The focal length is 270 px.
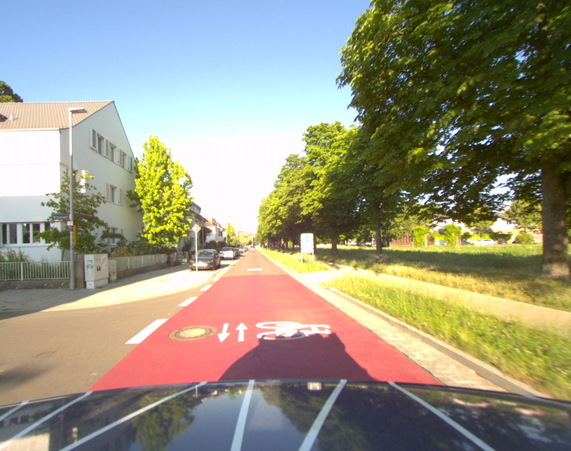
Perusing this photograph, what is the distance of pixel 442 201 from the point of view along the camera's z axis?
12.9 m

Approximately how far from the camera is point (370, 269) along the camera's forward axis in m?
15.6

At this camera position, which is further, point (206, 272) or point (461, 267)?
point (206, 272)

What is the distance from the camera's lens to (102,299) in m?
8.77

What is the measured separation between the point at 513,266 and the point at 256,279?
1276 cm

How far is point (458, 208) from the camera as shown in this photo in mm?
12461

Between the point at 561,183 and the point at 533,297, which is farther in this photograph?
the point at 561,183

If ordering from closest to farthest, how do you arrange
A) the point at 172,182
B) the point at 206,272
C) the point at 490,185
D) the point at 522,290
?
the point at 522,290
the point at 490,185
the point at 206,272
the point at 172,182

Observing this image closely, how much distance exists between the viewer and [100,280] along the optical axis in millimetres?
10269

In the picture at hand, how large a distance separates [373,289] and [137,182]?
17732 millimetres

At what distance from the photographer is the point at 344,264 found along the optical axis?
19.4 m

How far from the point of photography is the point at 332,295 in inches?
342

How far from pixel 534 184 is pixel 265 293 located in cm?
1153

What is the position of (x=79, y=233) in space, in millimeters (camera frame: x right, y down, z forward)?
(-9183, 327, 10934)

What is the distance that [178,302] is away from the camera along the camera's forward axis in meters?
8.31

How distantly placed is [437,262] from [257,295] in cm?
1397

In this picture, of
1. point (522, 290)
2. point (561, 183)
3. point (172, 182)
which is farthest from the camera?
point (172, 182)

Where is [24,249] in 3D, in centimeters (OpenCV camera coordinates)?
(-1298, 118, 1180)

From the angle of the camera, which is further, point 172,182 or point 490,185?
point 172,182

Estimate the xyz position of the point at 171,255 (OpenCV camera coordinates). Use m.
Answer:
(-9.75, 2.57, 21.65)

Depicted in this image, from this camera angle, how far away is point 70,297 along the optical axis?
8893 millimetres

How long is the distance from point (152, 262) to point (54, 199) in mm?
7758

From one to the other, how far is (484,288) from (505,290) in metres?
0.66
